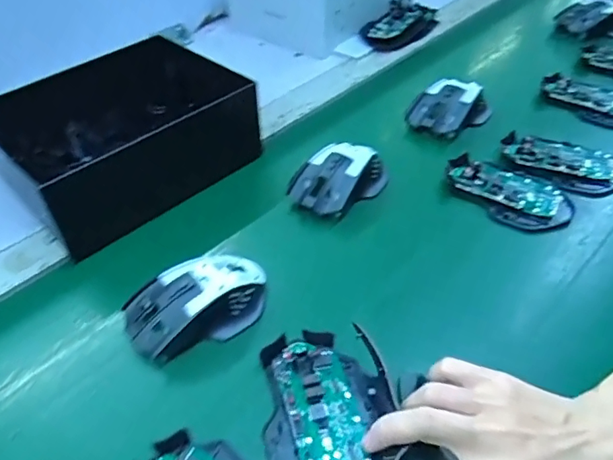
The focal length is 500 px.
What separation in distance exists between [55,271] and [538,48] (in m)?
0.824

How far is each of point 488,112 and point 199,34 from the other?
1.527 ft

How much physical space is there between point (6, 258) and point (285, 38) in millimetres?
481

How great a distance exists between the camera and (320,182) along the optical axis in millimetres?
472

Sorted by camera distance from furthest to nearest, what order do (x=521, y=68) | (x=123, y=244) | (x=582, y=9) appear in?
(x=521, y=68)
(x=582, y=9)
(x=123, y=244)

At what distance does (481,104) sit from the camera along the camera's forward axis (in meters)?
0.584

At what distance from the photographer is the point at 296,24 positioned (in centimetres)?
69.7

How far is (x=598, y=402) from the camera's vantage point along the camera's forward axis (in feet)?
1.019

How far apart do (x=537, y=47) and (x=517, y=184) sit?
486mm

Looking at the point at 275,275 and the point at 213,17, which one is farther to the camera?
the point at 213,17

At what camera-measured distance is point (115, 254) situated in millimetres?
456

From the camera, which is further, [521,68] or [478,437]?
[521,68]

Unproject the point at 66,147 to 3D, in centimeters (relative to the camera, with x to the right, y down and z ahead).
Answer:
(-26.0, -9.0, 52.3)

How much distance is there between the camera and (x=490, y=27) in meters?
0.840

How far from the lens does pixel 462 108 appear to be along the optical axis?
556 millimetres

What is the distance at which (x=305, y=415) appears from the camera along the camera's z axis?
0.329 metres

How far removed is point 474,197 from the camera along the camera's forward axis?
48.5 cm

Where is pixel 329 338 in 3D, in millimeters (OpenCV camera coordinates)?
(16, 79, 369)

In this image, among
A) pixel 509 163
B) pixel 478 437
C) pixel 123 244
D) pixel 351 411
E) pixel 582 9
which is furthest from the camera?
pixel 582 9

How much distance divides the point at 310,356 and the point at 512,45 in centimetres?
71.4

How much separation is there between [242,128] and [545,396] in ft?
1.166

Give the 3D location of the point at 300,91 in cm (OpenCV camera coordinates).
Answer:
(-0.8, -17.0, 61.8)

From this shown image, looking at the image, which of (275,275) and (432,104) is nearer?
(275,275)
